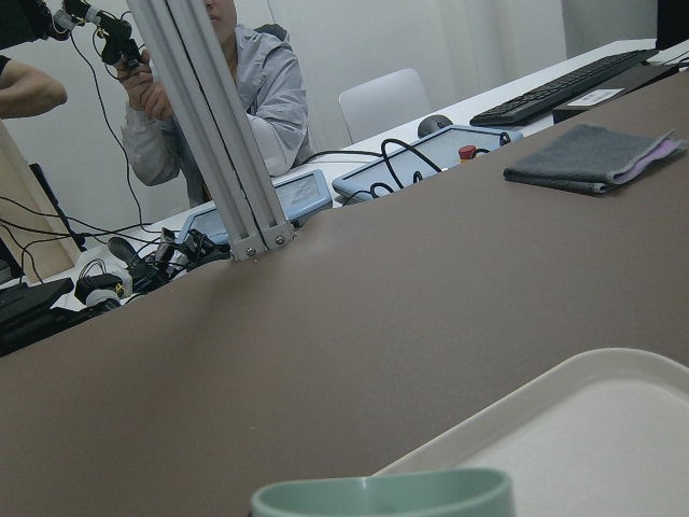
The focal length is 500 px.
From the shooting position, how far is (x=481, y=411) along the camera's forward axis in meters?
0.245

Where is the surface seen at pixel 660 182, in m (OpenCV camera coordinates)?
(0.270, -0.068, 0.427)

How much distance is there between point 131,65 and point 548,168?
0.913 m

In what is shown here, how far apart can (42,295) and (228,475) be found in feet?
1.397

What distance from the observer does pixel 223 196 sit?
0.507 m

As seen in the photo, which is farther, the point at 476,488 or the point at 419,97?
the point at 419,97

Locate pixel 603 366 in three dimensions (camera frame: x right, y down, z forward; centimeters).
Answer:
(13.3, 5.4, 25.7)

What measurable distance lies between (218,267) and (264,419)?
265mm

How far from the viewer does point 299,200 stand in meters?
0.919

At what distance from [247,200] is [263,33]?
985mm

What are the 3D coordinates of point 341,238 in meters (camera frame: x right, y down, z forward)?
(-0.003, -0.024, 0.519)

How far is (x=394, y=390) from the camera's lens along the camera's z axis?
11.86 inches

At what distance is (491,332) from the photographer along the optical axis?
32.2 centimetres

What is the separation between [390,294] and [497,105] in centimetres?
94.9

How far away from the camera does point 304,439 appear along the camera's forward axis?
28.8cm

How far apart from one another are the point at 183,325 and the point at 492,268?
10.76 inches

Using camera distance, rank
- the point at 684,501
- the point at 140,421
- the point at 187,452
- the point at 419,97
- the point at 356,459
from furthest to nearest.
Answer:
the point at 419,97 → the point at 140,421 → the point at 187,452 → the point at 356,459 → the point at 684,501

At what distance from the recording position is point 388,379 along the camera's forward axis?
1.023 ft

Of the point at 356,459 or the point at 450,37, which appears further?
the point at 450,37

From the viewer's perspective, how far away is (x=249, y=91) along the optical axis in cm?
129.1

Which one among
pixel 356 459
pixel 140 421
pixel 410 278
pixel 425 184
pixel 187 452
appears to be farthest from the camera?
pixel 425 184

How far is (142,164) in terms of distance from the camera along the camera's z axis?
1.256 meters

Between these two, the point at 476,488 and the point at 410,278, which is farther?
the point at 410,278
